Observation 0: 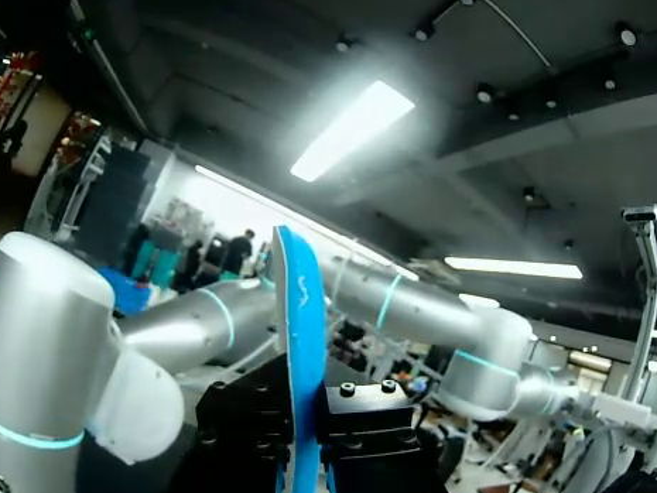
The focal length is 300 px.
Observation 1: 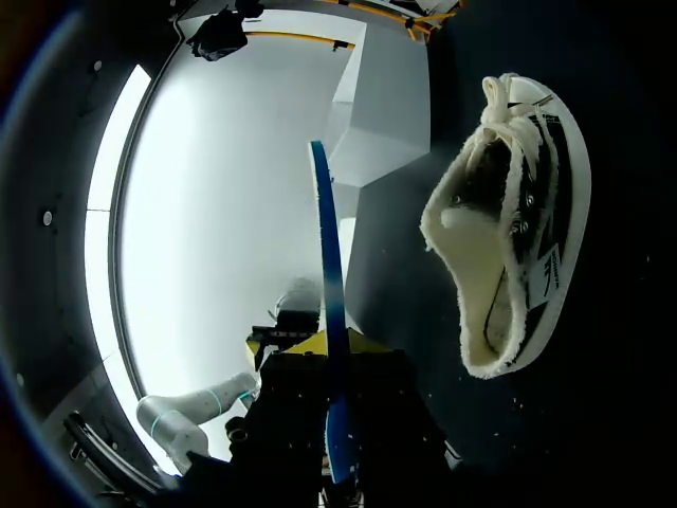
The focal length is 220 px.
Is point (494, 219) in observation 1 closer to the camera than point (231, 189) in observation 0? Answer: Yes
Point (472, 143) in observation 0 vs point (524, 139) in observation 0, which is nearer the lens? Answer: Point (524, 139) in observation 0
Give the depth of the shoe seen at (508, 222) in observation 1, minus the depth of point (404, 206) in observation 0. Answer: -13.5 feet
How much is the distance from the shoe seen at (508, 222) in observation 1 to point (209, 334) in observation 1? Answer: 5.8 feet
